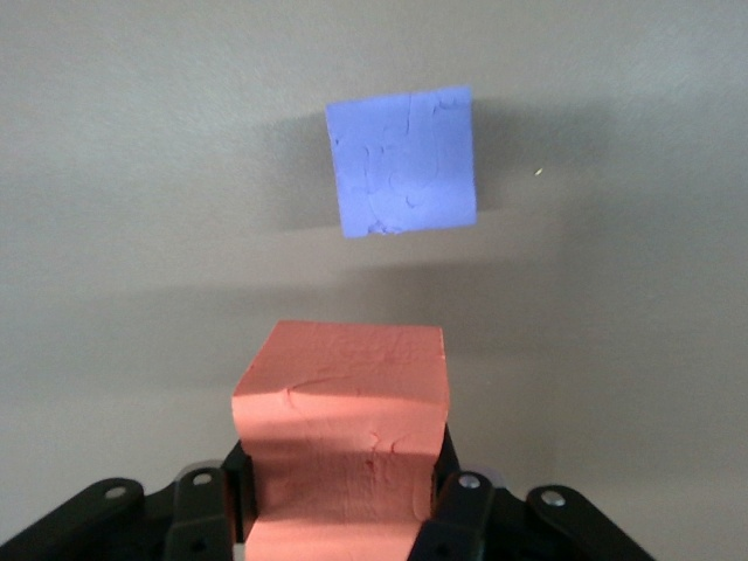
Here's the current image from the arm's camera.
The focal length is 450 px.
Jaw opening for the purple cube? I need it in inches.
2.4
Tell me the distance between the camera and the orange block. I need it in inches.
5.2
Compute the norm of the vector from the orange block at pixel x=341, y=386 to the purple cube at pixel x=403, y=160. I need it in inches.
4.2
